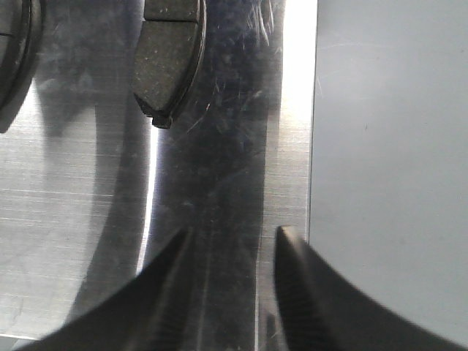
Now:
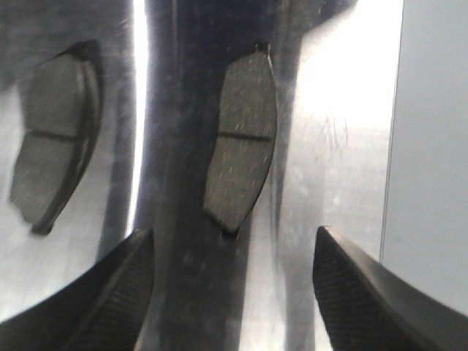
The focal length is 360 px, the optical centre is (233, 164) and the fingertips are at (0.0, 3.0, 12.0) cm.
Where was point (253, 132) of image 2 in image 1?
[177, 15]
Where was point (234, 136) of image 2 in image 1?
[159, 19]
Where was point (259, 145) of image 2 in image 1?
[183, 26]
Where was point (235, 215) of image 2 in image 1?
[160, 94]
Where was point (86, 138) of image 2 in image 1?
[24, 37]
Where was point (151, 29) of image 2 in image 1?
out of view
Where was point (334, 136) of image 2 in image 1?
[261, 15]
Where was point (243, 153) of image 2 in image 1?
[167, 35]
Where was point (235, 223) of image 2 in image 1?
[160, 102]
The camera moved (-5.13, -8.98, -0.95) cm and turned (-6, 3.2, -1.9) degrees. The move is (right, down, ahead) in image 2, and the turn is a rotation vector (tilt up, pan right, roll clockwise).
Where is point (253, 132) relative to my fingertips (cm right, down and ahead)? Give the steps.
Same point in image 1: (177, 15)
Lens distortion: small
Without the rotation = (177, 15) rotated by (6, -3.2, 1.9) degrees = (159, -35)
Disparity in y = -35 - 132 = -167 px
Pixels from centre = -35 - 164 = -199 px
Depth = (focal length * move down - pixels from centre * move ahead) / disparity = (360 * (-8.98) - (-199) * (-0.95)) / (-167) = (-3232.8 - 189.05) / (-167) = -3421.85 / (-167) = 20.5 cm
Right of the camera = (x - centre x) * depth / focal length = (253 - 233) * 20.5 / 360 = 1.1 cm
Down from the camera = (y - centre y) * depth / focal length = (132 - 164) * 20.5 / 360 = -1.8 cm
From the fingertips = (right, down, depth) - fingertips = (1.1, -1.8, 20.5) - (0.0, 3.0, 12.0) = (1.1, -4.8, 8.5) cm
Between the fingers? no
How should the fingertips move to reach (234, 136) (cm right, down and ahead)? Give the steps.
Same point in image 1: (159, 19)
Lens distortion: small
Without the rotation = (159, 19) rotated by (6, -3.2, 1.9) degrees = (139, -32)
Disparity in y = -32 - 136 = -168 px
Pixels from centre = -32 - 164 = -196 px
Depth = (focal length * move down - pixels from centre * move ahead) / disparity = (360 * (-8.98) - (-196) * (-0.95)) / (-168) = (-3232.8 - 186.2) / (-168) = -3419 / (-168) = 20.4 cm
Right of the camera = (x - centre x) * depth / focal length = (234 - 233) * 20.4 / 360 = 0.1 cm
Down from the camera = (y - centre y) * depth / focal length = (136 - 164) * 20.4 / 360 = -1.6 cm
From the fingertips = (right, down, depth) - fingertips = (0.1, -1.6, 20.4) - (0.0, 3.0, 12.0) = (0.1, -4.6, 8.4) cm
Between the fingers? no
